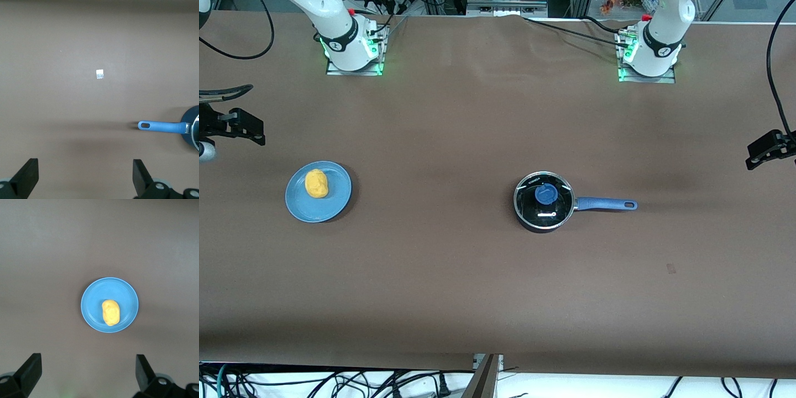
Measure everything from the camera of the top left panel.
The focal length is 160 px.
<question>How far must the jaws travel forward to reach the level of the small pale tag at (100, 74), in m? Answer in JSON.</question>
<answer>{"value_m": 0.416}</answer>
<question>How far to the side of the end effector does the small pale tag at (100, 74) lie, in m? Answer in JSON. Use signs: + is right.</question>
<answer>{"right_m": 0.025}</answer>
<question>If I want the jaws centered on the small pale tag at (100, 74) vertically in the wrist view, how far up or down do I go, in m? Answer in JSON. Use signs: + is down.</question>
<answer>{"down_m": -0.121}</answer>
